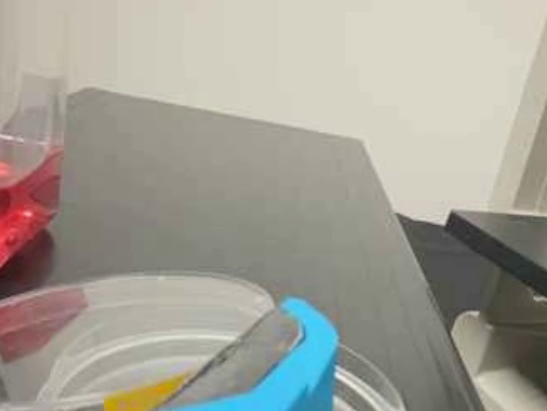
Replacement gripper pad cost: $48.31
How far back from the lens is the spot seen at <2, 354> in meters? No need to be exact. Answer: 0.22m
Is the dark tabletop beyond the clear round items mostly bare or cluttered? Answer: Mostly bare
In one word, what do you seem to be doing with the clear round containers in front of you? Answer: Handling
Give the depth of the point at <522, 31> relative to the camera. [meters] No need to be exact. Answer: 1.09m
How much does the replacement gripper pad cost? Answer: $48.31
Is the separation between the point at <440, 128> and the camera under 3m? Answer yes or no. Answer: yes
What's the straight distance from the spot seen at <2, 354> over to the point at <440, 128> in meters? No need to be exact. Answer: 0.99m
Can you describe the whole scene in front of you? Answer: A dark tabletop stretches away towards a plain pale wall, with another dark surface off to the right. Clear round plastic items sit close to the camera, beside a bright blue and grey gripper part with a bit of yellow near it. On the left there is a clear, see-through object with something shiny and red at its base.
